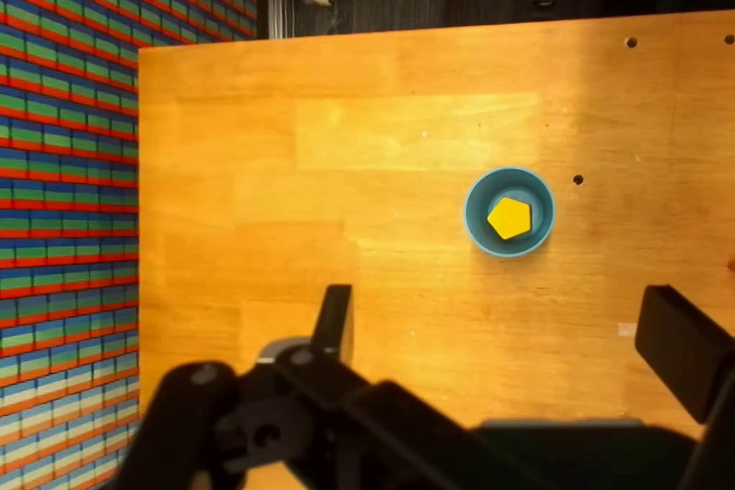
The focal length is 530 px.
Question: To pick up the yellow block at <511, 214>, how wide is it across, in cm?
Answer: 3.7 cm.

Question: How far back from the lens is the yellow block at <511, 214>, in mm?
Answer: 490 mm.

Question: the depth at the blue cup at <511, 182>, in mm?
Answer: 512 mm.

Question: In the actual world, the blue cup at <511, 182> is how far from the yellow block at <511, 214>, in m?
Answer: 0.041 m.

